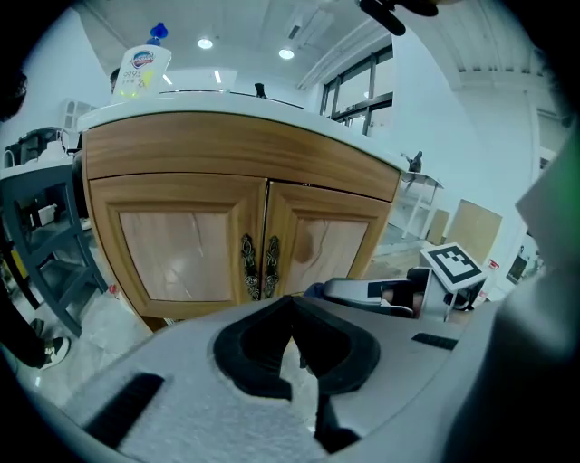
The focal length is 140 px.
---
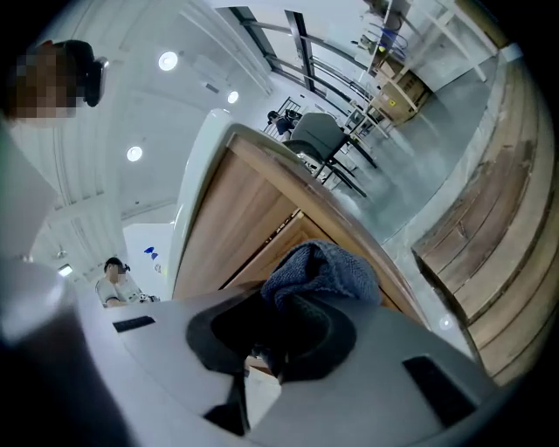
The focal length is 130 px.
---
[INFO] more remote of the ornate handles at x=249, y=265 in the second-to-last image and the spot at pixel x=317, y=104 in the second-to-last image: The spot at pixel x=317, y=104 in the second-to-last image.
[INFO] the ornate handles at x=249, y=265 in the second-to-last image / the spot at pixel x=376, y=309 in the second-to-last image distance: 7 inches.
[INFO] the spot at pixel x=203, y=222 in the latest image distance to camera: 5 inches.
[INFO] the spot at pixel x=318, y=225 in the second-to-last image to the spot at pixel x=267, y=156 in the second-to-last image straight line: 5 inches.
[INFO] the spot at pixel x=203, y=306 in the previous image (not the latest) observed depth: 8 inches.
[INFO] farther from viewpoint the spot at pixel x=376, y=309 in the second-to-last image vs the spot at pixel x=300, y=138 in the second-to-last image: The spot at pixel x=300, y=138 in the second-to-last image.
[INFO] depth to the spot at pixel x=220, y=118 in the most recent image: 3 inches.
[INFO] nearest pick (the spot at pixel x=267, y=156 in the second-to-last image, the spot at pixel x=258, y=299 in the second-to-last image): The spot at pixel x=267, y=156 in the second-to-last image.
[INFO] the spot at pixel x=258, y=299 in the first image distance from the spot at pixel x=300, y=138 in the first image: 11 inches.
